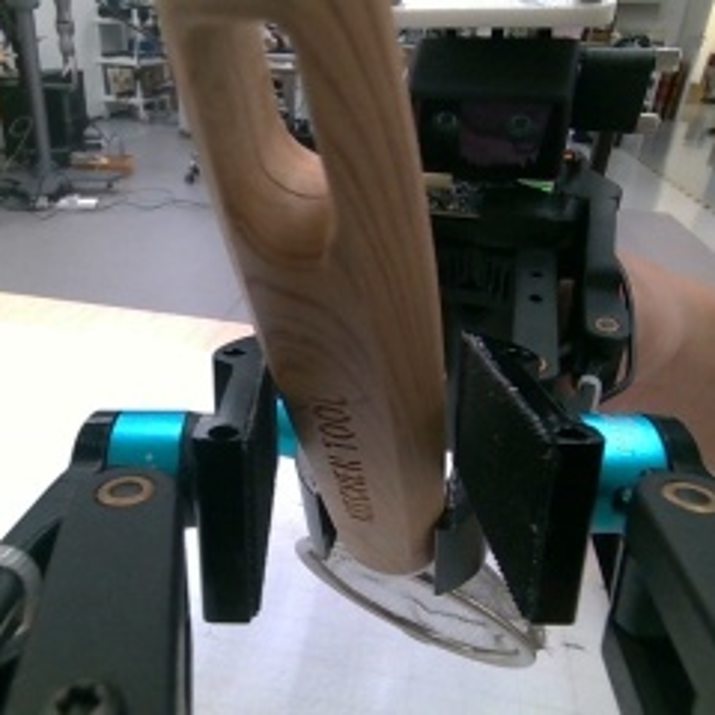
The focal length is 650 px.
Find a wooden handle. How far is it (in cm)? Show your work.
Location: (323, 215)
Endpoints: (249, 294), (429, 253)
Apparent size = sqrt((429 - 249)**2 + (294 - 253)**2) = 185 px
Physical size ~ 2.7 cm
Depth = focal length * physical size / apparent size = 650 * 2.7 / 185 = 9.5 cm
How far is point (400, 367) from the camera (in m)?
0.100
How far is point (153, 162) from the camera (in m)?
4.282
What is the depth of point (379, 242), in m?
0.086
